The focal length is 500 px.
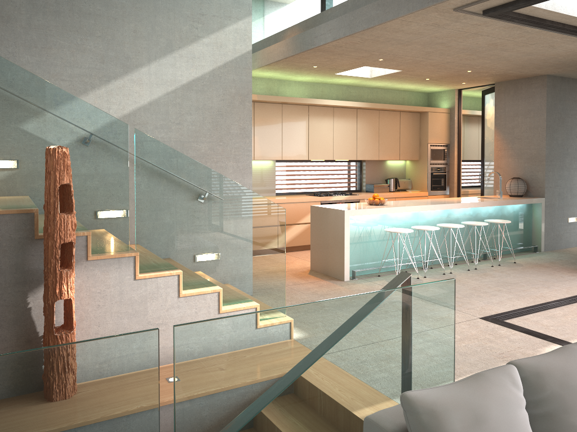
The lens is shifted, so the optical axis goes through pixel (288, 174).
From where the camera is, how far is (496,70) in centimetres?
788

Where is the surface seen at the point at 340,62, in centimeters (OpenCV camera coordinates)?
(75, -163, 725)

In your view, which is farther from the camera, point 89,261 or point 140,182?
point 140,182

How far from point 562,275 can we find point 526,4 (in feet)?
12.8

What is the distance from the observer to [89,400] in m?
1.52

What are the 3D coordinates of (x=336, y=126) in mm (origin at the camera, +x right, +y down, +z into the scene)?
(863, -861, 8917)

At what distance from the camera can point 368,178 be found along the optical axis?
386 inches

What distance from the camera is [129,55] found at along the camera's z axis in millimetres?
4894

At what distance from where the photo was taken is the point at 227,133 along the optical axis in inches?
214

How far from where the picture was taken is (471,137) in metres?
10.7

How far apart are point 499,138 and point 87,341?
8822 mm

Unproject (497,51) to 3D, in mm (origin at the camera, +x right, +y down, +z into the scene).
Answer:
(2731, -1605, 6496)

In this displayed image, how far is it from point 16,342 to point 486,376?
2948 mm

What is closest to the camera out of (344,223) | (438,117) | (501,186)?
(344,223)

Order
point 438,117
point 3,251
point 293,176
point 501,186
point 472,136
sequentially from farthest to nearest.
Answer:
1. point 472,136
2. point 438,117
3. point 293,176
4. point 501,186
5. point 3,251

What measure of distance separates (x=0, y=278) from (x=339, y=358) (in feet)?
7.71

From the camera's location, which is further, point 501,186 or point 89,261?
point 501,186

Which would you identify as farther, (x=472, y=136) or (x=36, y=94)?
(x=472, y=136)

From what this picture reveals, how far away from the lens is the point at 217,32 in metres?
5.35

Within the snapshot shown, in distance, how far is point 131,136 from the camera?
492 cm

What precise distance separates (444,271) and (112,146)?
4.78 m

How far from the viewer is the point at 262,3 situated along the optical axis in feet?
28.1

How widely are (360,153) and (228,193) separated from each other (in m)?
5.51
